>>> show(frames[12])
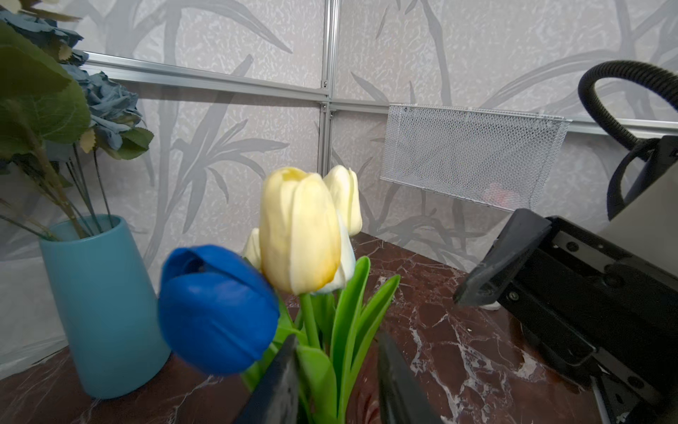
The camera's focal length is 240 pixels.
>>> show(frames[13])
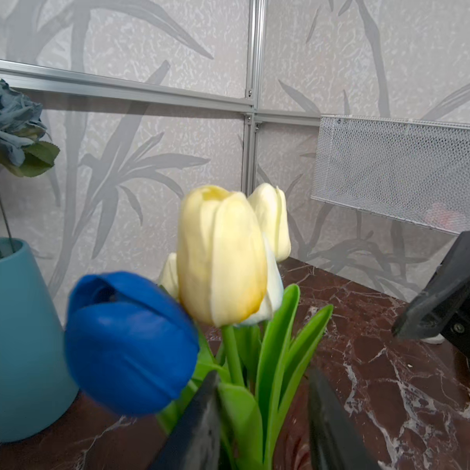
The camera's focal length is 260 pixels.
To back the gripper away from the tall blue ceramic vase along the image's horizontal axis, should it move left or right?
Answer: right
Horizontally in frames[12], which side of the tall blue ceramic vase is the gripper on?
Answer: right
